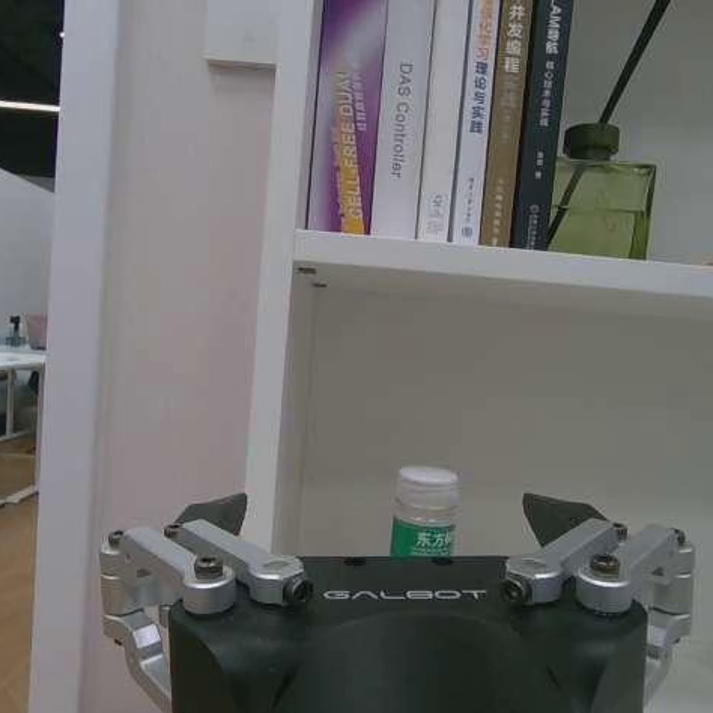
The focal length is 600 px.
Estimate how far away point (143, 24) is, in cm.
56.9
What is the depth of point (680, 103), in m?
0.568
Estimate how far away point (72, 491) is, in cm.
58.8
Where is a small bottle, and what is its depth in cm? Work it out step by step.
Location: (429, 492)
Opposite edges: (394, 509), (455, 516)
Apparent size = √((455 - 394)² + (516 - 509)²) = 61 px
Physical size ≈ 3.8 cm
Depth = focal length × physical size / apparent size = 600 × 3.8 / 61 = 37.4 cm
